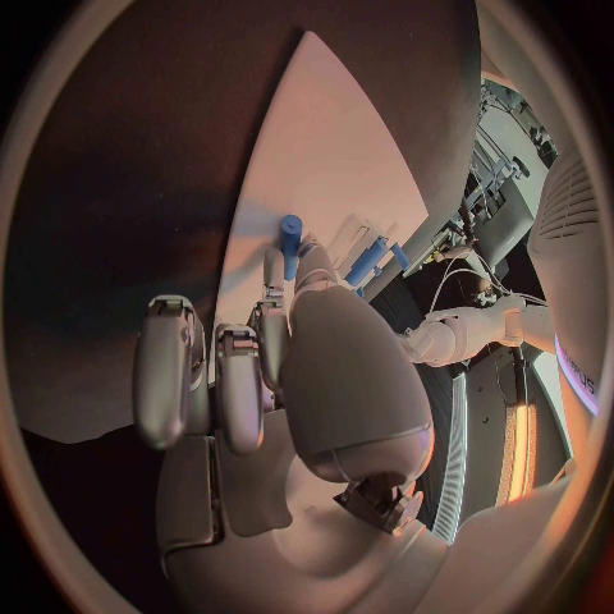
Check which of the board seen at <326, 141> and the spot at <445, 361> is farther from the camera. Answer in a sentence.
Of the pair the board seen at <326, 141> and the spot at <445, 361>, the one farther out is the spot at <445, 361>.
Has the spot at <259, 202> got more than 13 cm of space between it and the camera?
No.
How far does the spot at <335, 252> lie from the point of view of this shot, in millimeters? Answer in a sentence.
The estimated depth of the spot at <335, 252> from the camera is 172 mm.
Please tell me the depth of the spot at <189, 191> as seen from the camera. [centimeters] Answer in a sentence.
The spot at <189, 191> has a depth from the camera of 6.4 cm.
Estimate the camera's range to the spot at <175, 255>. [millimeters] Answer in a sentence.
The depth of the spot at <175, 255> is 83 mm.
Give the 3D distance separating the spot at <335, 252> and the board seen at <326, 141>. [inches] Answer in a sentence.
The direct distance between the spot at <335, 252> and the board seen at <326, 141> works out to 3.9 in.
